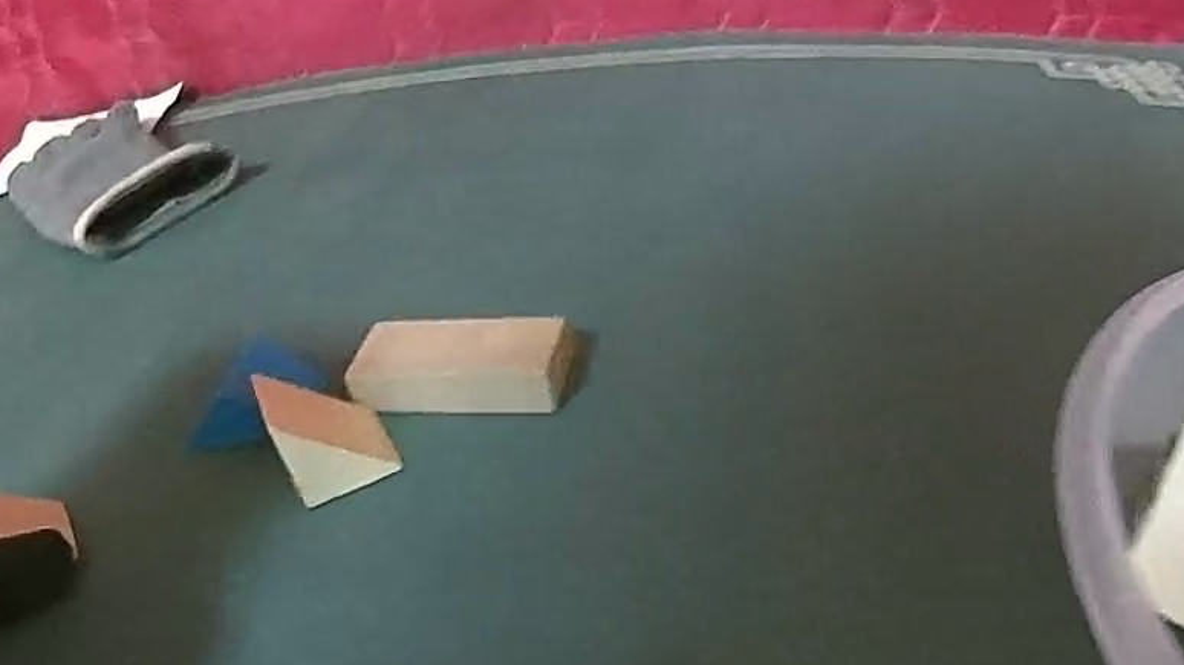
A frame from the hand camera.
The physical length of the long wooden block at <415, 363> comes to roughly 6.3 centimeters.
